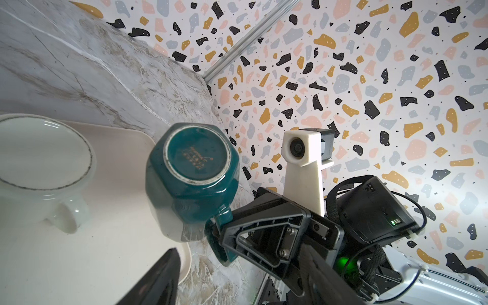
Where is the white mug at 48,160 relative to my fingertips, in my own frame? A rough figure will do.
0.18 m to the left; 0.02 m up; 0.08 m forward

how far in front of the tool tip is the beige tray at 85,267, along the approach
A rough figure will do.
approximately 0.07 m

How far is the beige tray at 85,267 displaced sideways from the gripper fingers? A rough figure will do.
0.19 m to the left

